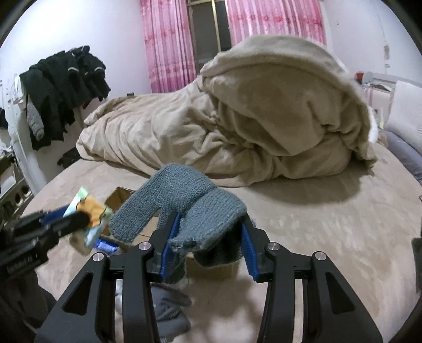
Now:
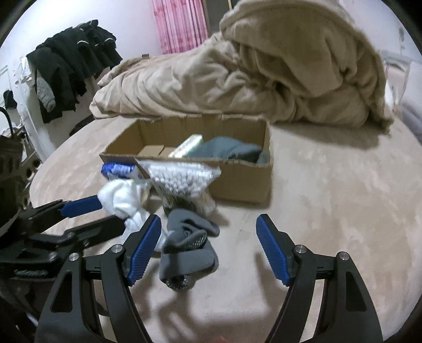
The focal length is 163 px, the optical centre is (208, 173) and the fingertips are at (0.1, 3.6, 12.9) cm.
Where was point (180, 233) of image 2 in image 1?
[158, 308]
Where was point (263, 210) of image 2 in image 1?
[230, 284]
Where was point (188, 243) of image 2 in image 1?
[166, 316]
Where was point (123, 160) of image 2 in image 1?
[108, 240]
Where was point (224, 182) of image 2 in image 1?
[196, 262]
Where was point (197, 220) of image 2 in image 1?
[172, 298]
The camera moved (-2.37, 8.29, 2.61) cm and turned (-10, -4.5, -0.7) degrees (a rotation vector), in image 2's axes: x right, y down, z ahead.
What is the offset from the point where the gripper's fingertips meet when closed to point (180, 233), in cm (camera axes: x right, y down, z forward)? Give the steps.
Match in image 1: (158, 308)
Lens distortion: too large to triangulate
Depth by eye ≈ 15.0 cm
Right of the camera ≈ -2.7 cm
Down from the camera ≈ 5.9 cm
Offset = (right, down, depth) - fingertips = (-2.7, 5.9, 15.0) - (0.1, 3.6, 12.9) = (-2.8, 2.3, 2.1) cm
Would closing now pinch that exact spot? no
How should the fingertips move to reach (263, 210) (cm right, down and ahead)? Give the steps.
Match in image 1: (230, 284)
Lens distortion: too large to triangulate
Depth by eye ≈ 19.4 cm
Right of the camera ≈ 7.0 cm
Down from the camera ≈ 4.7 cm
Offset = (right, down, depth) - fingertips = (7.0, 4.7, 19.4) - (0.1, 3.6, 12.9) = (6.9, 1.1, 6.5) cm
Would closing now pinch that exact spot? no
